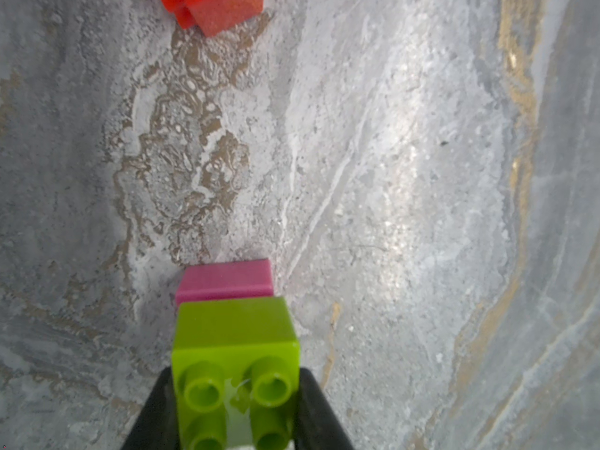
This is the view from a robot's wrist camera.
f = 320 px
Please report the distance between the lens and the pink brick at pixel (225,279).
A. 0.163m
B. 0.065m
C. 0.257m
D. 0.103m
D.
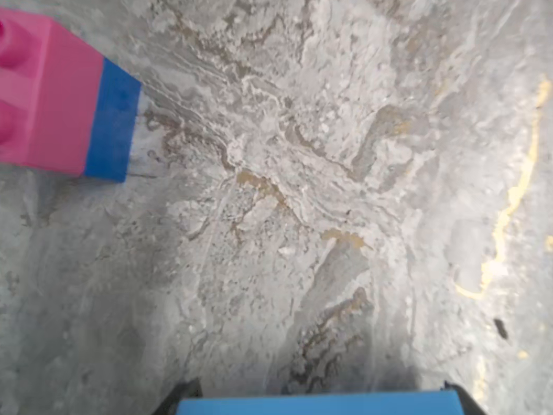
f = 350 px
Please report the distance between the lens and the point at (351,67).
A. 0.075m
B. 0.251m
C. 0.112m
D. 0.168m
C.
